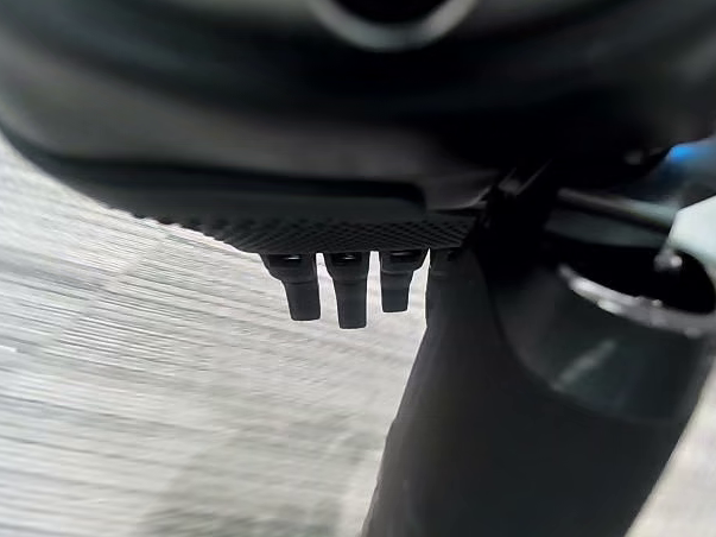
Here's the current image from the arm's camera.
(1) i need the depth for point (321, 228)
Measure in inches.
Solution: It's 2.9 inches away.
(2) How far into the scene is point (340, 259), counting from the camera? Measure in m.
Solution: Point (340, 259) sits about 0.120 meters away.
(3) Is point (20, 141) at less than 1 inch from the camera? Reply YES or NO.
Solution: NO
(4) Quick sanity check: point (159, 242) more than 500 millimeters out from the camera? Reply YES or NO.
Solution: NO
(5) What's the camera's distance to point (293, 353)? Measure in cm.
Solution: It's roughly 24.2 centimeters from the lens.
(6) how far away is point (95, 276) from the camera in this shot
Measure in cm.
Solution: Point (95, 276) sits about 24.7 centimeters away.
